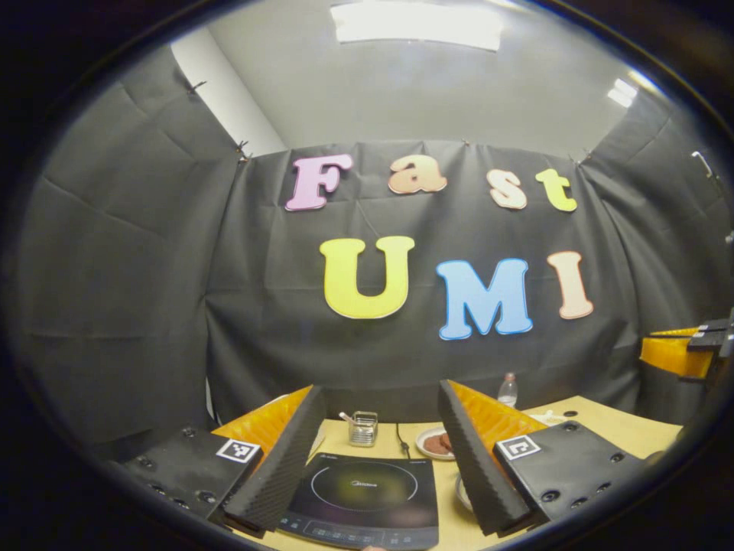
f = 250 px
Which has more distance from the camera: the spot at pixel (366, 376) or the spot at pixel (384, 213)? the spot at pixel (384, 213)
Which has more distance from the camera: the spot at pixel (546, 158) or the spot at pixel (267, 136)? the spot at pixel (267, 136)
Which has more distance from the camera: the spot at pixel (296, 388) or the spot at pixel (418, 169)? the spot at pixel (418, 169)
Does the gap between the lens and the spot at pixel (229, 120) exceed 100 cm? yes
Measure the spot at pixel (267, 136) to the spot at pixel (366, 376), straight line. 273.6 cm
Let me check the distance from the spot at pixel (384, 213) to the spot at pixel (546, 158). 113.7 cm
